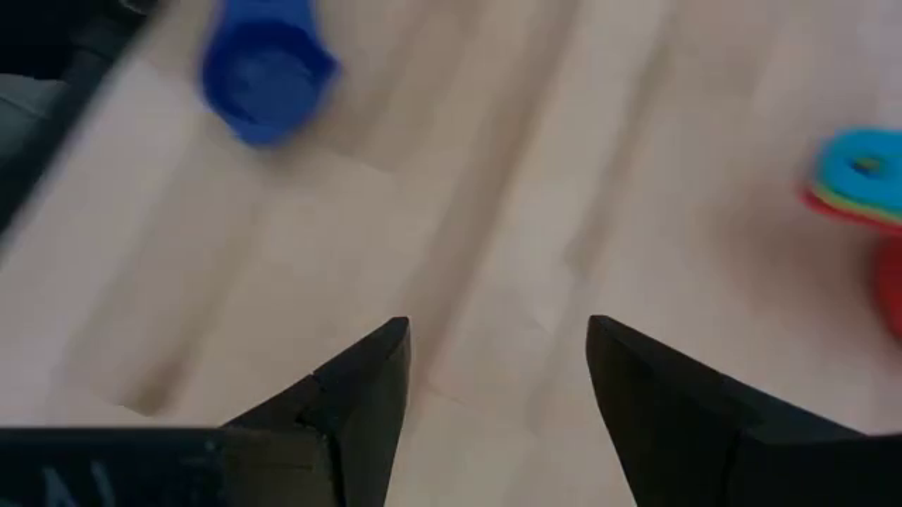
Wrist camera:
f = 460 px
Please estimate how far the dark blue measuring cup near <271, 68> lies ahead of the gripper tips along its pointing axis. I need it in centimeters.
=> 12.4 centimeters
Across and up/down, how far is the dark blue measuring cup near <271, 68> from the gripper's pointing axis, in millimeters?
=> 93 millimeters left / 64 millimeters up
